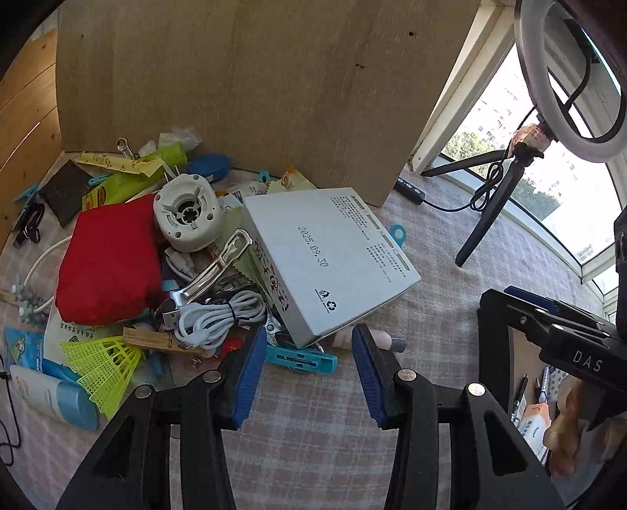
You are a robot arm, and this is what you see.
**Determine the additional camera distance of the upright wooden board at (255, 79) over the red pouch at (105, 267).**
5.0 cm

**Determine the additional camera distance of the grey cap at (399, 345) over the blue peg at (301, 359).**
4.2 cm

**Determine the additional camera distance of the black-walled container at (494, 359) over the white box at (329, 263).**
2.7 cm

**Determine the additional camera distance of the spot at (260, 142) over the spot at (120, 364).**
12.1 cm

